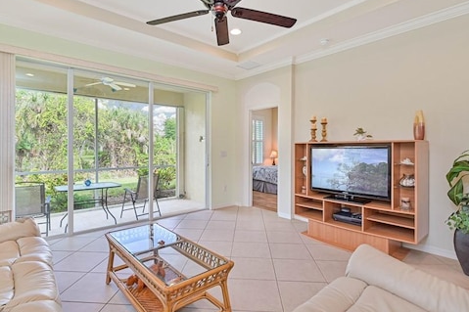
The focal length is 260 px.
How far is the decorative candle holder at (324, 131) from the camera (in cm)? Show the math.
Opposite edges: (324, 117), (324, 141)
Actual size ≈ 36.0 cm
Size in the image = 141 - 117 = 24 px
Distance from the camera = focal length × actual size / size in the image = 260 × 36.0 / 24 = 390.0 cm
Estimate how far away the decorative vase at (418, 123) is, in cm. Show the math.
Opposite edges: (419, 110), (419, 140)
Actual size ≈ 34.2 cm
Size in the image = 140 - 110 = 30 px
Distance from the camera = focal length × actual size / size in the image = 260 × 34.2 / 30 = 296.4 cm
